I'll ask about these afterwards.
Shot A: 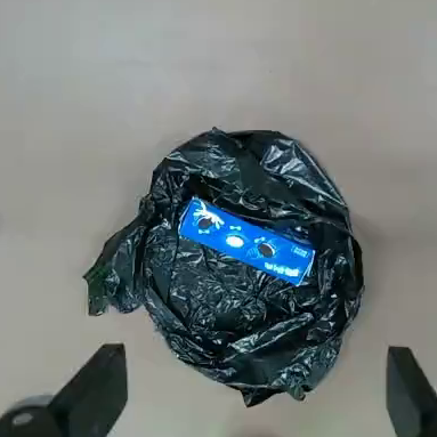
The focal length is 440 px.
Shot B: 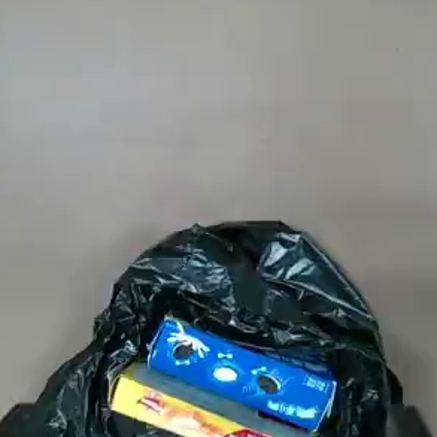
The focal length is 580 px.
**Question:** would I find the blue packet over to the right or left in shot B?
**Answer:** right

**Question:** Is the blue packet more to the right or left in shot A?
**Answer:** right

